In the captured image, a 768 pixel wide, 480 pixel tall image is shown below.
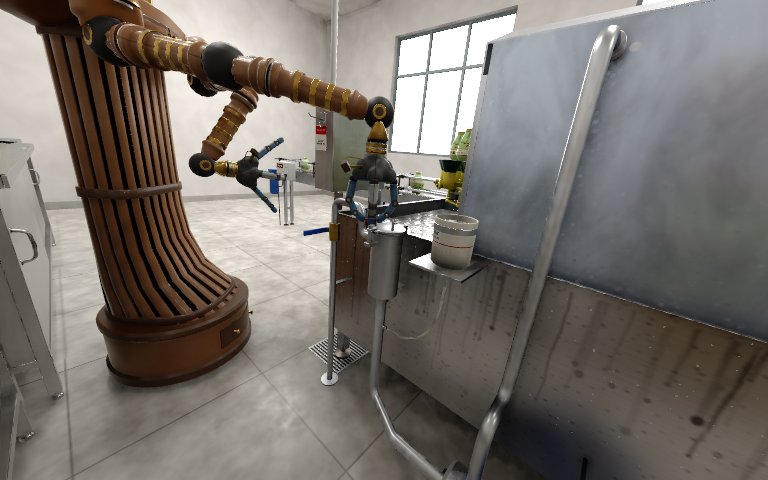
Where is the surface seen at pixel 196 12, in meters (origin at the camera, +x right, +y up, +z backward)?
(-2.816, 3.416, -4.044)

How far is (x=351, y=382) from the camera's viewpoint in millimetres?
1278

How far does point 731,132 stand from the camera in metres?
0.51

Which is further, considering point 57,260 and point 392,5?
point 392,5

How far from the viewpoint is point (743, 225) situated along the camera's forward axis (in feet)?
1.69

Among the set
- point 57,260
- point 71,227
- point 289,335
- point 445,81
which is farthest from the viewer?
point 445,81

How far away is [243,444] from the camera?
97.3 cm

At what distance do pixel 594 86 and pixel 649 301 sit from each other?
494 millimetres

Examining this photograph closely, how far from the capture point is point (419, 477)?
921 mm

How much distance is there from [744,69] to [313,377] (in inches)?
62.74

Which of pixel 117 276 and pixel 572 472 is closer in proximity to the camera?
pixel 572 472

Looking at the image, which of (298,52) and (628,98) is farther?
(298,52)

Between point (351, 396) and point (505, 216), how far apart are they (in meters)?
1.01

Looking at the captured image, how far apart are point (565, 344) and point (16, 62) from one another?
18.457 feet

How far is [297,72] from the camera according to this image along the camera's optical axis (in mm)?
658

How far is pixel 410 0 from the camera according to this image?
4330 mm

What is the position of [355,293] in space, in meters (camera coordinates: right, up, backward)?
(-0.129, -0.242, -1.218)

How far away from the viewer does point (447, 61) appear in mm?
4234

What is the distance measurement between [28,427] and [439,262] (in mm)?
1492

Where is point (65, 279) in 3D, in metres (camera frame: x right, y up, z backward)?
(-2.272, -0.282, -1.921)

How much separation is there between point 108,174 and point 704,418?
1848mm

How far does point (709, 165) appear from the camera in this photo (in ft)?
1.74

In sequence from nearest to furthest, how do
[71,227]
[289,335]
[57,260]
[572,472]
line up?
[572,472]
[289,335]
[57,260]
[71,227]
